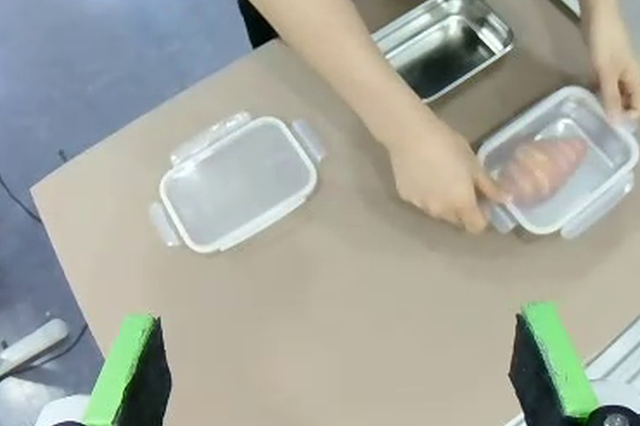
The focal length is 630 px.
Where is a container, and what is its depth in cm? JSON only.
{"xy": [246, 172], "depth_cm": 79.5}
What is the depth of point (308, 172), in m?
0.788
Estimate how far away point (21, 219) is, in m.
1.794
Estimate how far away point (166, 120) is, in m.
0.843
